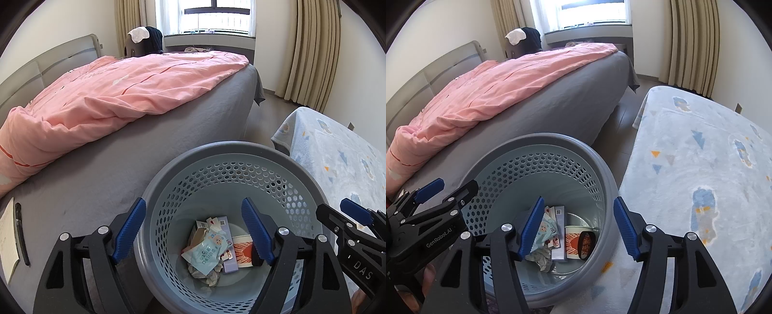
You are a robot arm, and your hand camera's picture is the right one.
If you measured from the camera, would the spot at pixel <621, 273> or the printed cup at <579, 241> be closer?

The spot at pixel <621, 273>.

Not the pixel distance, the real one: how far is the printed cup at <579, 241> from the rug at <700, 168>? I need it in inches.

Around 11.1 in.

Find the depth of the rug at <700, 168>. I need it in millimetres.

Around 178 mm.

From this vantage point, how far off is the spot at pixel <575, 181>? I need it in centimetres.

Around 28.4 cm.

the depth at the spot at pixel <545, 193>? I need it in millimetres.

Around 351 mm.

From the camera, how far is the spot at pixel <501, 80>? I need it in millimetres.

Around 371 mm.

